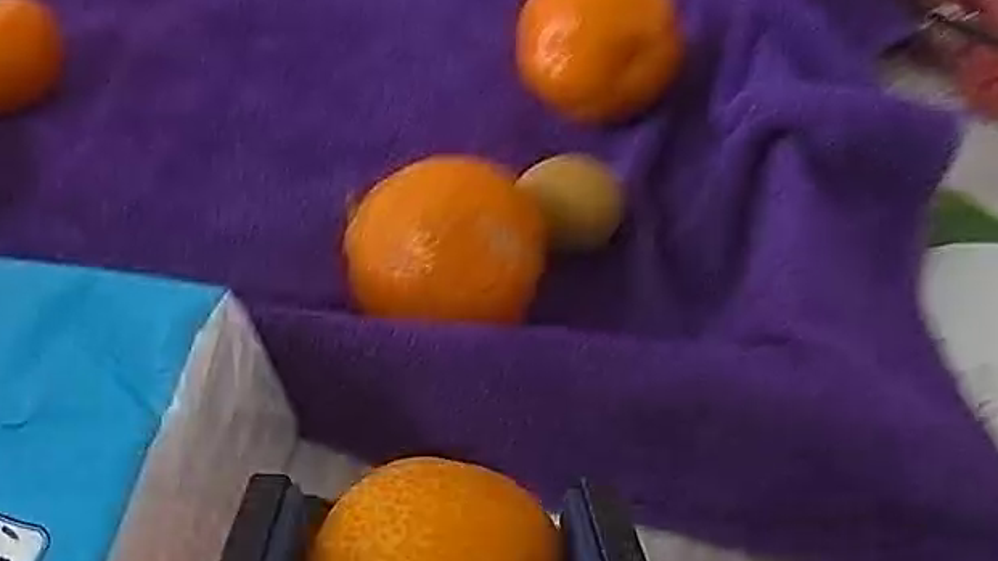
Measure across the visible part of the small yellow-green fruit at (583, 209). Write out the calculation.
True size ≈ 2.3 cm
Endpoints: (552, 157), (603, 243)
Size in the image = √((603 - 552)² + (243 - 157)²) = 100 px
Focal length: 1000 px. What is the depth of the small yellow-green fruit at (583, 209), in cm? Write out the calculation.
Depth = focal length × true size / size in the image = 1000 × 2.3 / 100 = 23.0 cm
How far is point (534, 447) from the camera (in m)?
0.188
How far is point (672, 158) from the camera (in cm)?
25.3
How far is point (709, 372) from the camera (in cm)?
17.1
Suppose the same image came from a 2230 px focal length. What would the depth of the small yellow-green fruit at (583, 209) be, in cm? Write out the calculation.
Depth = focal length × true size / size in the image = 2230 × 2.3 / 100 = 51.3 cm
